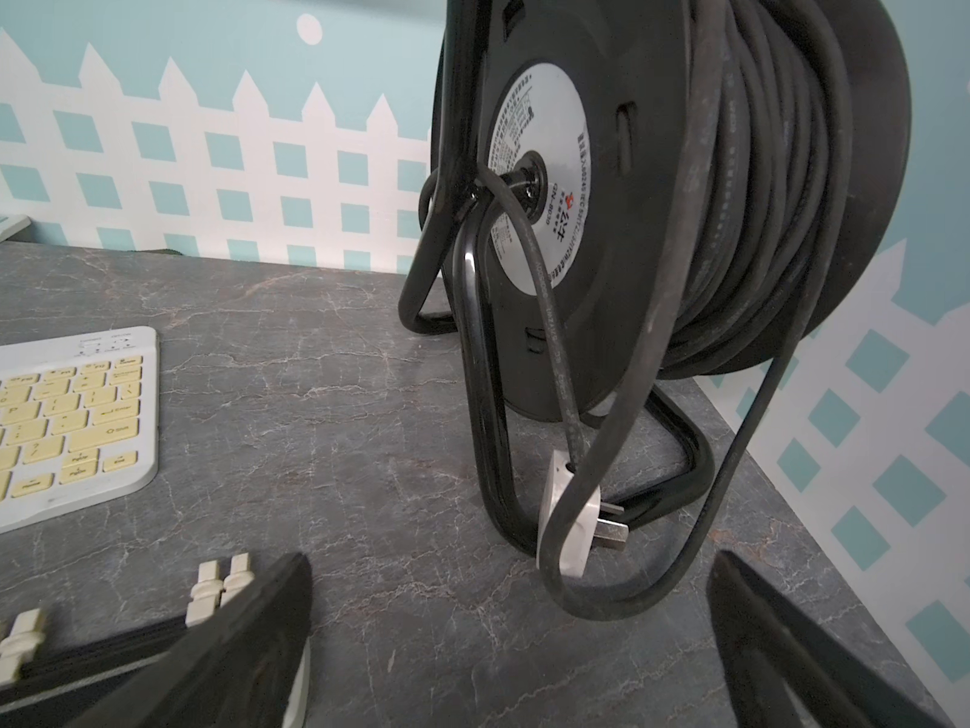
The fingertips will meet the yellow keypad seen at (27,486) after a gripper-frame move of 25cm to the left, 6cm down and 9cm forward.
